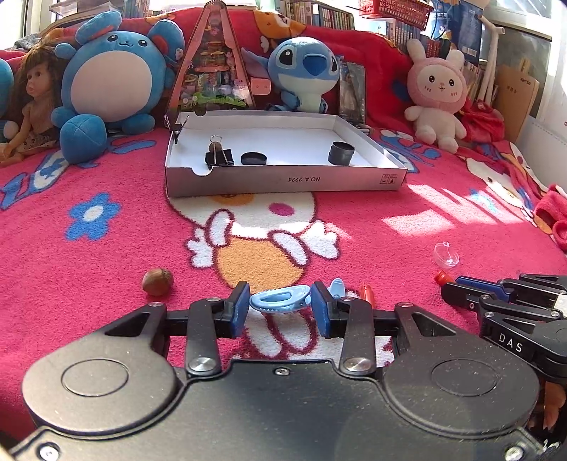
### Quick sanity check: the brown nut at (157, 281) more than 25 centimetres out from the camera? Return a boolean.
false

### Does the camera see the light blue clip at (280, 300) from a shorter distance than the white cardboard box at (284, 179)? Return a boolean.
true

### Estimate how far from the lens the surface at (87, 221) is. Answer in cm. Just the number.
21.5

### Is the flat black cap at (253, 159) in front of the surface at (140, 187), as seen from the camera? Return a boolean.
false

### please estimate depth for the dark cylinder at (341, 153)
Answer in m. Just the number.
0.361

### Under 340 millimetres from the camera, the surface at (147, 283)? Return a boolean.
true

